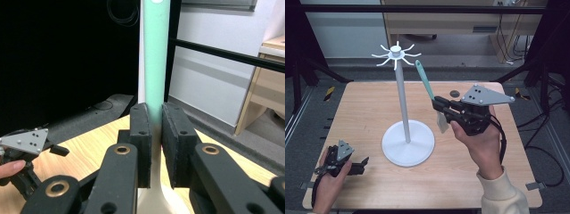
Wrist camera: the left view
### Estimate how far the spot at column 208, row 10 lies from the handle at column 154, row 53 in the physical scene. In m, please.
Approximately 1.589 m

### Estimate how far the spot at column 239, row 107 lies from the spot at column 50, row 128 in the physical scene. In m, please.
Approximately 1.498 m

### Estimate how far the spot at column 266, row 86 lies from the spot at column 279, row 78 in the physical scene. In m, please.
Approximately 0.091 m

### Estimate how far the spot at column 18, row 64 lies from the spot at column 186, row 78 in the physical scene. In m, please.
Approximately 1.327 m

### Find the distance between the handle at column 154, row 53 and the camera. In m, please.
Approximately 0.084 m

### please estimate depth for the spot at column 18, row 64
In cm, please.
Approximately 119.7 cm

